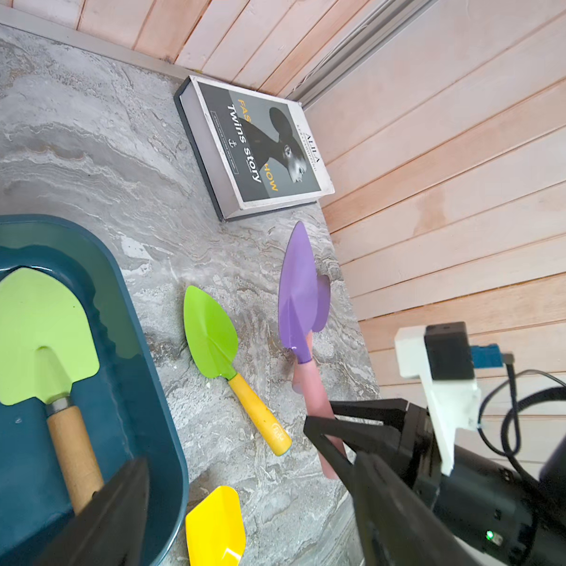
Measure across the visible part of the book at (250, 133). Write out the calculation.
True size ~ 17.7 cm
Opposite edges: (232, 85), (278, 208)
Apparent size = sqrt((278 - 232)**2 + (208 - 85)**2) = 131 px
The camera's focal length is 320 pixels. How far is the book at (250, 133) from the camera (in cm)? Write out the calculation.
Depth = focal length * true size / apparent size = 320 * 17.7 / 131 = 43.2 cm
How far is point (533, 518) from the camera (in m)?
0.202
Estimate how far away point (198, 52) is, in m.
0.468
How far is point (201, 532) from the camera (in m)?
0.297
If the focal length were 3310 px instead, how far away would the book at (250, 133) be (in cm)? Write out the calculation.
Depth = focal length * true size / apparent size = 3310 * 17.7 / 131 = 447.2 cm
